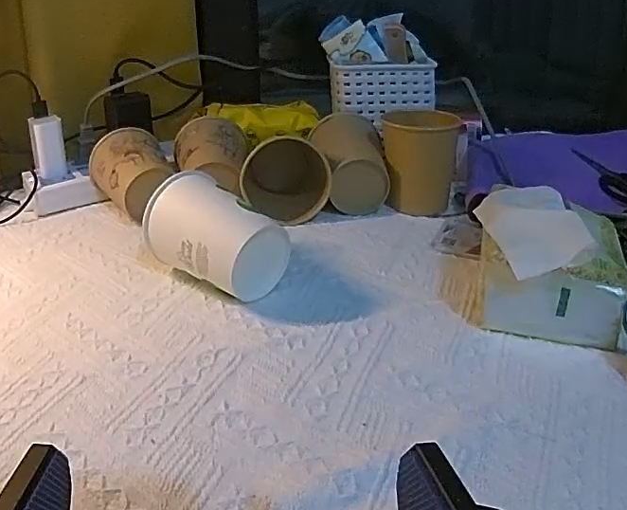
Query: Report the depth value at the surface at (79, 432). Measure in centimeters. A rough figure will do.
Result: 26 cm
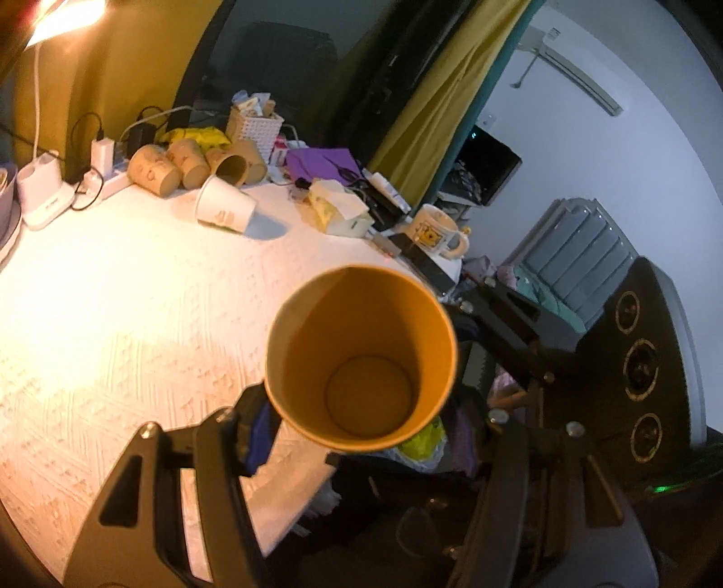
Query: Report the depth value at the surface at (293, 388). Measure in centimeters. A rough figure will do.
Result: 11 cm
